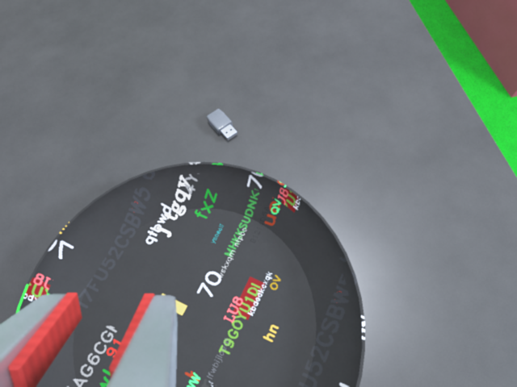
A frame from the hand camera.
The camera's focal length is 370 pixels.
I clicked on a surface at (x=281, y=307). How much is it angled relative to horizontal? 0°
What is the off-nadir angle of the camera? 26°
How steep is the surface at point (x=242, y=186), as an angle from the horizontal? 45°
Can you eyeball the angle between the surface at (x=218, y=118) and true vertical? 90°
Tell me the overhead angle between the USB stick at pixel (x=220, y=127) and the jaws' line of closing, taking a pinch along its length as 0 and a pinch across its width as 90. 53°
